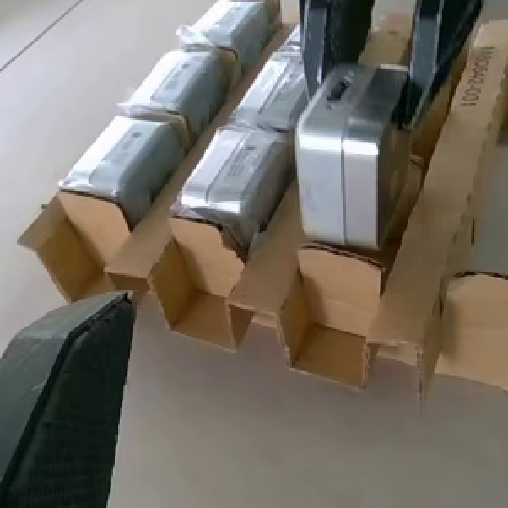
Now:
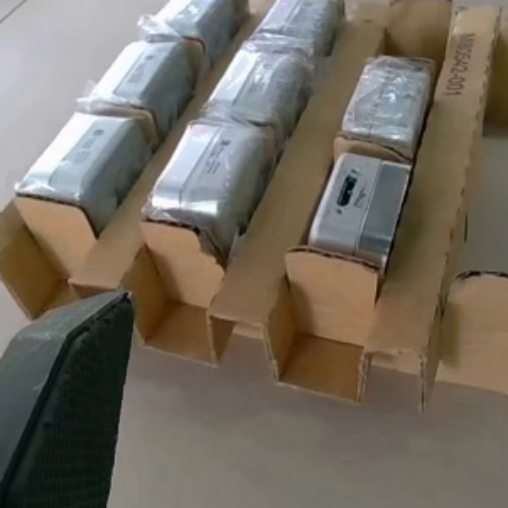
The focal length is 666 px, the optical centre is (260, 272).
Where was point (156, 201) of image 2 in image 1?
[184, 200]
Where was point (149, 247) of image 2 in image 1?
[177, 241]
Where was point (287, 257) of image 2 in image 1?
[300, 253]
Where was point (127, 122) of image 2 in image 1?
[162, 126]
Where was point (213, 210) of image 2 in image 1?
[236, 209]
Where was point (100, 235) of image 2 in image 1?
[134, 229]
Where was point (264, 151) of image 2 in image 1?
[285, 156]
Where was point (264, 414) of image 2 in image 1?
[276, 397]
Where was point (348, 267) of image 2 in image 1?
[354, 264]
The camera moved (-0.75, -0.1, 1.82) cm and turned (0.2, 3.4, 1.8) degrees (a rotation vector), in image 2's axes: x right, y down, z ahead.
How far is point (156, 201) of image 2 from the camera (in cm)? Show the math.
Same point in image 1: (184, 200)
Lens distortion: small
With the camera's turn undone = (184, 200) rotated by (-0.2, -3.4, -1.8) degrees = (141, 205)
Parallax in x = 141 - 156 = -15 px
Pixels from centre = 141 - 260 = -119 px
Depth = (focal length · move right - pixels from centre · move ahead) / parallax = (666 · (-0.75) - (-119) · 1.82) / (-15) = (-499.5 - (-216.58)) / (-15) = -282.92 / (-15) = 18.9 cm
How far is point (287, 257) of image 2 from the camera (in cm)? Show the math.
Same point in image 1: (300, 253)
Lens distortion: small
With the camera's turn undone = (300, 253) rotated by (-0.2, -3.4, -1.8) degrees = (260, 255)
Parallax in x = 260 - 287 = -27 px
Pixels from centre = 260 - 260 = 0 px
Depth = (focal length · move right - pixels from centre · move ahead) / parallax = (666 · (-0.75) - 0 · 1.82) / (-27) = (-499.5 - 0) / (-27) = -499.5 / (-27) = 18.5 cm
